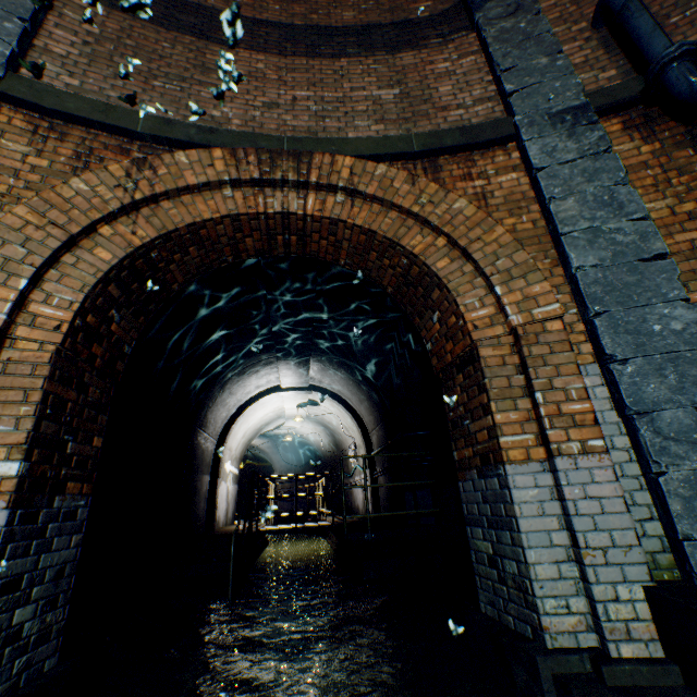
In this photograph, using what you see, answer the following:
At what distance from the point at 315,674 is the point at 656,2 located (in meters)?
7.74

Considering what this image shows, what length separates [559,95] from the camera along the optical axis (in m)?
3.54

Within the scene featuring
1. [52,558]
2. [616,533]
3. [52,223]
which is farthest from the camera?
[52,223]

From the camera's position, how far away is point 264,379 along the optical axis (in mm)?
9703

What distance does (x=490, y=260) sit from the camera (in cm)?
307

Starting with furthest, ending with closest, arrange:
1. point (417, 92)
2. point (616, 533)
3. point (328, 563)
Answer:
point (328, 563), point (417, 92), point (616, 533)

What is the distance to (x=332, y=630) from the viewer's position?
4438mm

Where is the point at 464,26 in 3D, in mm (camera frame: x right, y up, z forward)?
(1538, 4267, 4621)

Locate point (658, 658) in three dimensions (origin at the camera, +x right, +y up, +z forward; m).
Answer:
(1.72, -1.72, 1.94)

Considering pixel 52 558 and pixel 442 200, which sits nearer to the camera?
pixel 52 558

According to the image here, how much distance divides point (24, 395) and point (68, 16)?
163 inches

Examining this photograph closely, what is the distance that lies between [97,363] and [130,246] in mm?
1030

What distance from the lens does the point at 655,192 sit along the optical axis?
10.1 feet

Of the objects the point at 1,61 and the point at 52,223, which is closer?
the point at 52,223

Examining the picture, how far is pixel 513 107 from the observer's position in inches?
143

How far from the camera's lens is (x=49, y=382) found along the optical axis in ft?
8.07

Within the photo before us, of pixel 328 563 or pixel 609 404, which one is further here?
pixel 328 563

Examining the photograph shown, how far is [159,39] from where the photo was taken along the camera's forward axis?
409 centimetres

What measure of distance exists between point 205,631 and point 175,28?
7408 millimetres

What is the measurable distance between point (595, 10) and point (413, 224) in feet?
10.6

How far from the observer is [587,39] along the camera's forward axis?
12.9ft

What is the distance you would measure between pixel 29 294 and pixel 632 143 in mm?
5318

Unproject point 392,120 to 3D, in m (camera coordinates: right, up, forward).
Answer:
(0.52, 2.68, 4.10)
